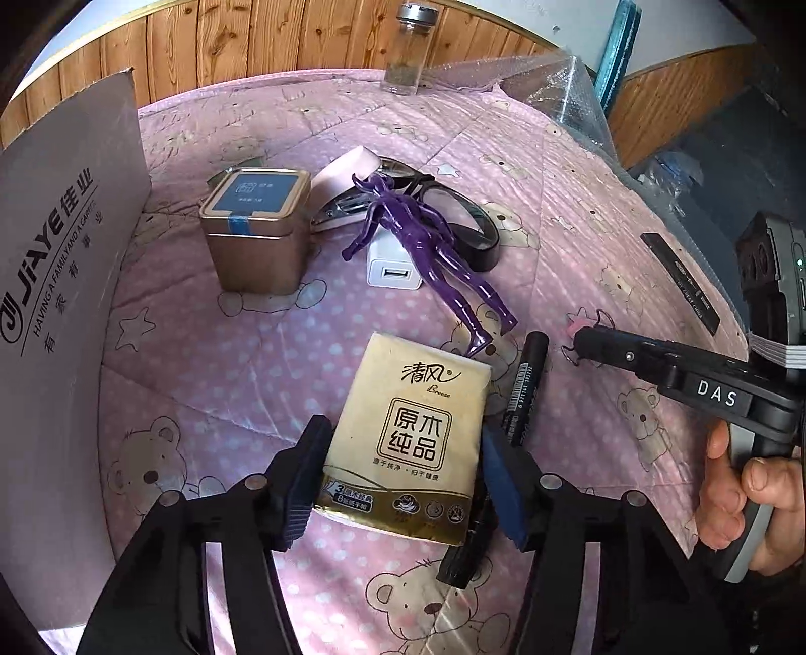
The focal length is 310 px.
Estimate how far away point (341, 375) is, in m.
0.137
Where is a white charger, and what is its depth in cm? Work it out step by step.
Position in the image: (390, 267)
Endpoints: (392, 288), (397, 240)
Size in the image = sqrt((397 - 392)^2 + (288 - 240)^2) = 48 px
Real size ≈ 2.7 cm
Depth = focal length * real size / size in the image = 310 * 2.7 / 48 = 17.4 cm
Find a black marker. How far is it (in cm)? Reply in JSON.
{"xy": [460, 565], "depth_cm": 9.5}
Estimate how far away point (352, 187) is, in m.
0.166
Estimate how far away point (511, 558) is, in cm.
10.6
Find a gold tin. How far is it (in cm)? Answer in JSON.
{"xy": [256, 223], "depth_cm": 11.4}
